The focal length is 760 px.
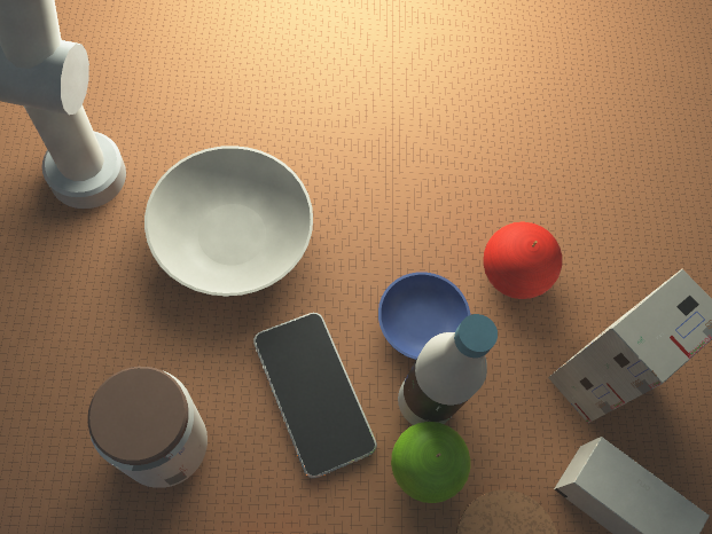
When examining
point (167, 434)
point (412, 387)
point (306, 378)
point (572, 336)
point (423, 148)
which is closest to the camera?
point (167, 434)

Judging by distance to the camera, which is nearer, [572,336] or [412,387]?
[412,387]

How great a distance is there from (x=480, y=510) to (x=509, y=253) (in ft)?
0.84

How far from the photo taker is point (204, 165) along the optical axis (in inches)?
32.99

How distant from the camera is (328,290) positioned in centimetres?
82.7

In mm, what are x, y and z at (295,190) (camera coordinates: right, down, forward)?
(-67, -83, 832)

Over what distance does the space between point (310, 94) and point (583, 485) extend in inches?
21.08

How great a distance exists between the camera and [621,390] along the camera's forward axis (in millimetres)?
697

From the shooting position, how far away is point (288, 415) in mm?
763

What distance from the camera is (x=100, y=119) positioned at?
0.88 metres

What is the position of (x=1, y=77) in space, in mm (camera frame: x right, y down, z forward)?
(-304, -163, 651)

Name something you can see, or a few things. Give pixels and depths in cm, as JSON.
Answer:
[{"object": "bottle", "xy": [447, 371], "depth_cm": 62.7}, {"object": "bowl", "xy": [228, 220], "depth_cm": 84.4}, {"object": "box", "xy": [627, 496], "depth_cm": 71.1}]

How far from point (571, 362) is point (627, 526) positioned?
158 mm

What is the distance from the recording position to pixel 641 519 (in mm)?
704

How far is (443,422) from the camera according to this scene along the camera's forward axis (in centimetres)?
75.5

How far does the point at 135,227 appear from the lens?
836 mm

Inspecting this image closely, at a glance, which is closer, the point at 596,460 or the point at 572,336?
the point at 596,460

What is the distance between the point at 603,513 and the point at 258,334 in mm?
382
